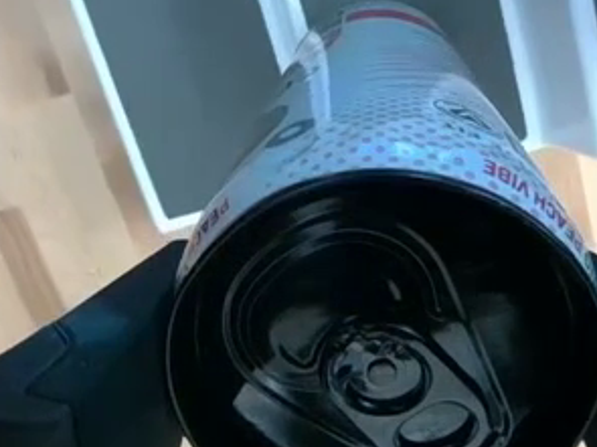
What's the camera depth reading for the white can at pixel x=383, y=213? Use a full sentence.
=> Along the camera's viewing axis, the white can at pixel x=383, y=213 is 3.1 inches out.
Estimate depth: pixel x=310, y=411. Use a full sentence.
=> Measured from the camera, pixel x=310, y=411 is 3.5 inches away.
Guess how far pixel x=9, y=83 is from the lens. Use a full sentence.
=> Looking through the camera, pixel x=9, y=83 is about 11.9 inches away.
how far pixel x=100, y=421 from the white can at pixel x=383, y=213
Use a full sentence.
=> The 3D distance between pixel x=100, y=421 and the white can at pixel x=383, y=213 comes to 1.5 inches.
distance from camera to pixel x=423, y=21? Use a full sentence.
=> The distance from the camera to pixel x=423, y=21 is 7.7 inches.
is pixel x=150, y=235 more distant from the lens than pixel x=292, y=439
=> yep
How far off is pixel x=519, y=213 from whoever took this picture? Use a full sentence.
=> In camera coordinates, pixel x=519, y=213 has a depth of 3.0 inches.
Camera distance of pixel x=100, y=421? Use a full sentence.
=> Pixel x=100, y=421 sits 2.7 inches from the camera.
